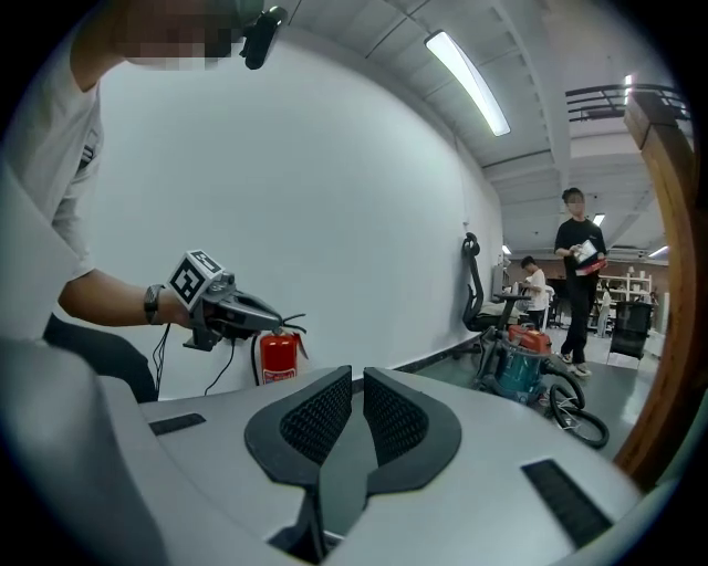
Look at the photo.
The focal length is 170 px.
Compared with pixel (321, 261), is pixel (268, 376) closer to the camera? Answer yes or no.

yes

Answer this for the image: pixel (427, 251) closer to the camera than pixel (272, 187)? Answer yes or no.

no

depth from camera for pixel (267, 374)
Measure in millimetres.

492 mm

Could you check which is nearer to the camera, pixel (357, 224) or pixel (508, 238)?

pixel (357, 224)

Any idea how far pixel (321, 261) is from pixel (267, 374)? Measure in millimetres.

489 mm

